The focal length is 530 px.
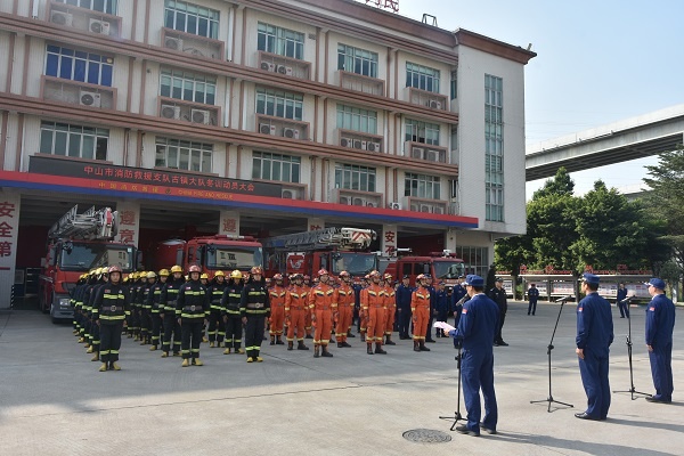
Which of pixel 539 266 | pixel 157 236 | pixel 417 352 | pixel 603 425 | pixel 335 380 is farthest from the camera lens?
pixel 539 266

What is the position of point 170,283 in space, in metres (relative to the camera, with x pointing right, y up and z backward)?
(-3.71, -1.19, -11.55)

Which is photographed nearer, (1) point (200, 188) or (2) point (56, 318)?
(2) point (56, 318)

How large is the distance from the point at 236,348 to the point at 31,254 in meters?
23.0

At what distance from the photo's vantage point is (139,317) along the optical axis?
13.7m

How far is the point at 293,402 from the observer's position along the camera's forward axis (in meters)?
7.25

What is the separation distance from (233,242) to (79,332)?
5.23 meters

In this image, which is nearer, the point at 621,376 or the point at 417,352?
the point at 621,376

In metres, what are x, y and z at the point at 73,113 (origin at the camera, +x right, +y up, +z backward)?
(-11.77, 5.02, -23.42)

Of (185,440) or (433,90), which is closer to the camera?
(185,440)

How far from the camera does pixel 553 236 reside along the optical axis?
1757 inches

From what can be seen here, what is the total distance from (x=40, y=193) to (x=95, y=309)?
15.5m

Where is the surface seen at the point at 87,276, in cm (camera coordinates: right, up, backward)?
(-613, -116, -1284)

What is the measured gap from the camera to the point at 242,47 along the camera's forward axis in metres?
28.0

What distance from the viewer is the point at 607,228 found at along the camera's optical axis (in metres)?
41.0

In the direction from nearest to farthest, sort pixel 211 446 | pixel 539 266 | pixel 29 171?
pixel 211 446 < pixel 29 171 < pixel 539 266

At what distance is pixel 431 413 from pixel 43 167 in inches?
844

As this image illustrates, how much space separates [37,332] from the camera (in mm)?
14992

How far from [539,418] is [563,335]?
1210 cm

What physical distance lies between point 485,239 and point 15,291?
1110 inches

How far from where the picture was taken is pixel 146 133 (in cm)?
2564

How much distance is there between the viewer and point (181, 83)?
26.7m

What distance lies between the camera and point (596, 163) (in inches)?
2227
